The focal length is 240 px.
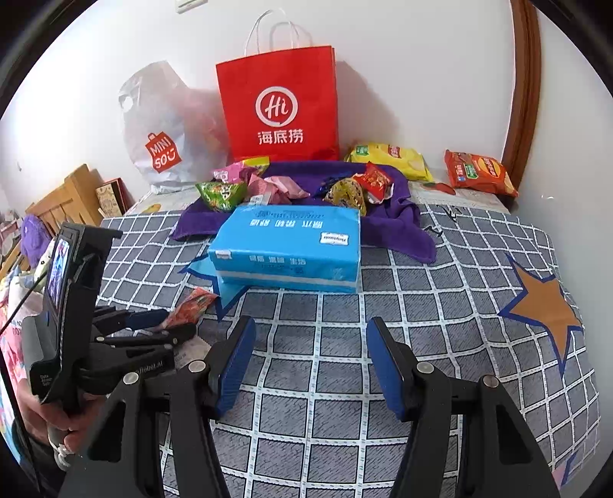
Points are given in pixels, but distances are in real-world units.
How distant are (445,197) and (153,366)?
1.613 feet

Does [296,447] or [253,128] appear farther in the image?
[253,128]

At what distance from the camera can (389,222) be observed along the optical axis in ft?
0.899

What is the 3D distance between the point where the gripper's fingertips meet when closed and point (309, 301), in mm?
111

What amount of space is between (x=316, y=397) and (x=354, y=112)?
1.767 ft

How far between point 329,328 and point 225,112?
449 millimetres

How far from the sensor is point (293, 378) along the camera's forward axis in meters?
0.178

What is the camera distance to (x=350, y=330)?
0.704ft

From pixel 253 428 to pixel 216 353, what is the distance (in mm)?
118

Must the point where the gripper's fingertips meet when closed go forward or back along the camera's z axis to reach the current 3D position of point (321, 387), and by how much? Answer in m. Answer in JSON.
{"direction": "forward", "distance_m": 0.041}

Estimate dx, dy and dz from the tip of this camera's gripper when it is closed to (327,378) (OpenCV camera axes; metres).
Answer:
(0.012, 0.060, 0.048)

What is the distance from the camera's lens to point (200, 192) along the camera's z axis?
31.1cm

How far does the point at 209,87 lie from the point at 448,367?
0.684 metres

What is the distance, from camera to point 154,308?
23.9cm

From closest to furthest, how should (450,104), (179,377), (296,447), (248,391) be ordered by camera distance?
(179,377) < (296,447) < (248,391) < (450,104)

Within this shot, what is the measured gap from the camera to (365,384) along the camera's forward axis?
6.67 inches

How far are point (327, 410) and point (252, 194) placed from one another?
0.282 m

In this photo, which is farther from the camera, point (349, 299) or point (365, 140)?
point (365, 140)

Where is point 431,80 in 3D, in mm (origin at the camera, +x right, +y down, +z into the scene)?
(269, -403, 360)

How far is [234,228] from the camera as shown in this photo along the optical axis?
0.803 ft

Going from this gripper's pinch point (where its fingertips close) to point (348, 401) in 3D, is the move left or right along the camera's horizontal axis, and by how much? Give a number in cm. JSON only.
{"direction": "right", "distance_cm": 2.7}

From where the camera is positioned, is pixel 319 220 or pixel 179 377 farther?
pixel 319 220

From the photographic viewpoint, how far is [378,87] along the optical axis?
15.86 inches

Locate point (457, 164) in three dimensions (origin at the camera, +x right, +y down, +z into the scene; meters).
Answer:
(0.329, -0.217, 0.426)

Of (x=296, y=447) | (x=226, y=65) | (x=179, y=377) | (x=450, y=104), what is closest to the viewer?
(x=179, y=377)

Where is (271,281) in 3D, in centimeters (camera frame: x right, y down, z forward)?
(-4.3, 2.2, 24.8)

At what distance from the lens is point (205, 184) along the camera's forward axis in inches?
11.91
